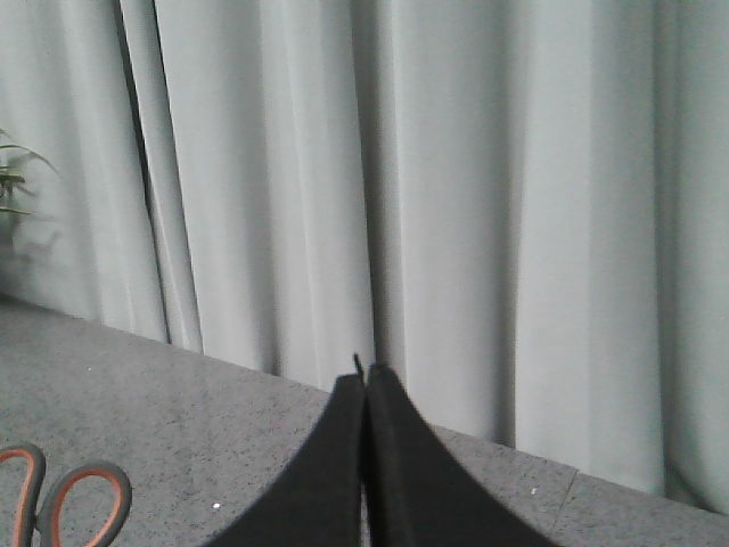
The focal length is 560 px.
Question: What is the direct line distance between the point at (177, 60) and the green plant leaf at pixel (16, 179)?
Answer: 41cm

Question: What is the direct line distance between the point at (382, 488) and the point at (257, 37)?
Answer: 63cm

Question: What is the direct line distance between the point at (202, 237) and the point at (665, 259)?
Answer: 50cm

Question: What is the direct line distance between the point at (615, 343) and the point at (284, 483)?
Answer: 43cm

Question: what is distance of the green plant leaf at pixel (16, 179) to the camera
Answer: 86cm

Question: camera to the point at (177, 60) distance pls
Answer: 62cm

